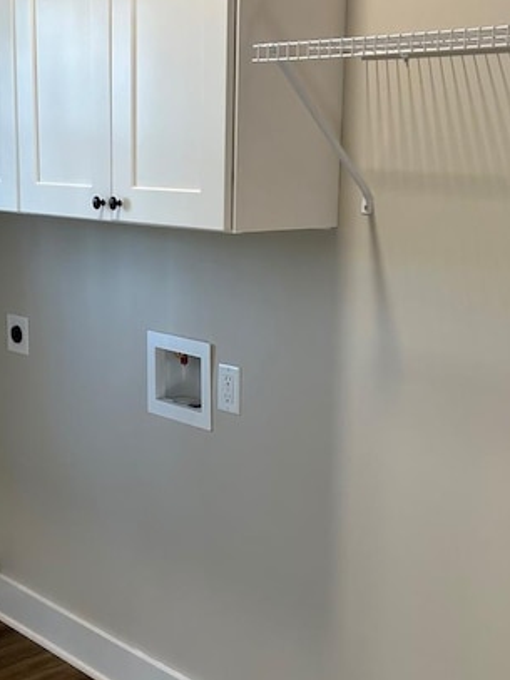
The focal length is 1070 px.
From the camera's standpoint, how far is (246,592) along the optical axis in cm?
262

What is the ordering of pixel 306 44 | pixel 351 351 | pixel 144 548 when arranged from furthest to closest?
pixel 144 548 → pixel 351 351 → pixel 306 44

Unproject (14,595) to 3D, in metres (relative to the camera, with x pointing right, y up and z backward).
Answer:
(-0.78, -0.83, -3.42)

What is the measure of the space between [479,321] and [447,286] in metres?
0.10

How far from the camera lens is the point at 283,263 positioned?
94.8 inches

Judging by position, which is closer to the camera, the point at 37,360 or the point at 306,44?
the point at 306,44

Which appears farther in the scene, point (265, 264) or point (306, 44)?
point (265, 264)

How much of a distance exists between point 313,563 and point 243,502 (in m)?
0.25

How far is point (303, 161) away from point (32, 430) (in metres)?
1.51

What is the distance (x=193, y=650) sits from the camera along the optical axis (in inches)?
110

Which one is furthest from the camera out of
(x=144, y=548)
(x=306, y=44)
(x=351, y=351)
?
(x=144, y=548)

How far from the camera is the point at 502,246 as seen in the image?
199 centimetres

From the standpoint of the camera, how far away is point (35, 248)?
316 centimetres

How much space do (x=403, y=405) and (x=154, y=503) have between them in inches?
36.4

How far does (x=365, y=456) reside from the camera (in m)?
2.29

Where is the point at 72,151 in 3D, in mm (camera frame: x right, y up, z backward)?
(-417, 432, -2417)

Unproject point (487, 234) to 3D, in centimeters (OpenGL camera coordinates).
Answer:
(43, 20, -201)

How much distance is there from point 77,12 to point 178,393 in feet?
3.23

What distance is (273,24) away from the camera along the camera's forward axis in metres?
2.08

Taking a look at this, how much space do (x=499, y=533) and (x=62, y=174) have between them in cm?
125

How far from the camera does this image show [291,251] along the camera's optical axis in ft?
7.82

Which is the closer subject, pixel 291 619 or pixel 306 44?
pixel 306 44

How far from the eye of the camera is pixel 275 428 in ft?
8.12
